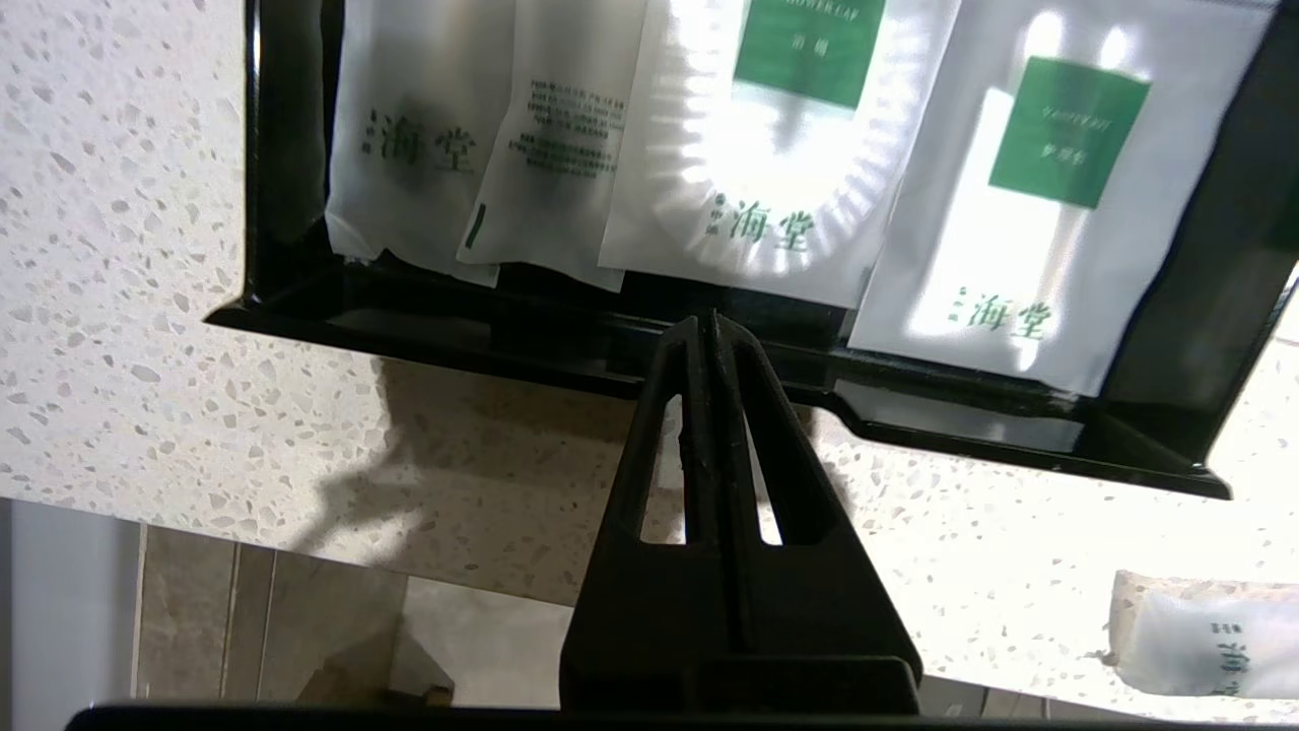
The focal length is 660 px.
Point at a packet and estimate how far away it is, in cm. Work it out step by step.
Pixel: (1084, 89)
Edge pixels: (921, 127), (1180, 215)
Size in the image = √((1180 − 921)² + (215 − 127)²) = 274 px
Physical size ≈ 6.4 cm
Depth = focal length × physical size ÷ size in the image = 660 × 6.4 ÷ 274 = 15.4 cm
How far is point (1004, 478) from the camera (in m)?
0.19
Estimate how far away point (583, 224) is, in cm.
14.2
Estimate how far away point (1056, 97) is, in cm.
14.2
